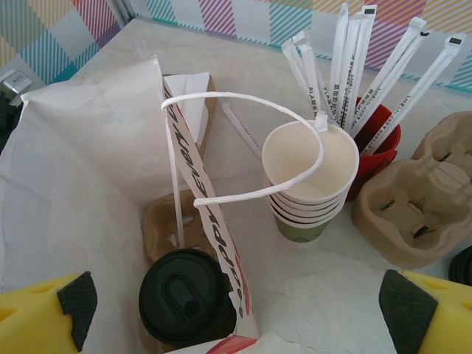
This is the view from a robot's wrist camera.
In the wrist cam, what up/down offset separates the end effector's pointing axis from the takeout coffee at pixel <184, 295> in centimeters? -> down: 14.4 centimeters
how far sideways is the black lid at pixel <463, 265> from the tool tip
Measure in centimeters. -> right: 25.6 centimeters
What is the separation between the fingertips and the cardboard carrier at pixel <166, 221> in centimeters? -> ~34.6 centimeters
Give the lateral move that would center the gripper on the takeout coffee at pixel <184, 295>. Measure in centimeters. -> left: 4.7 centimeters
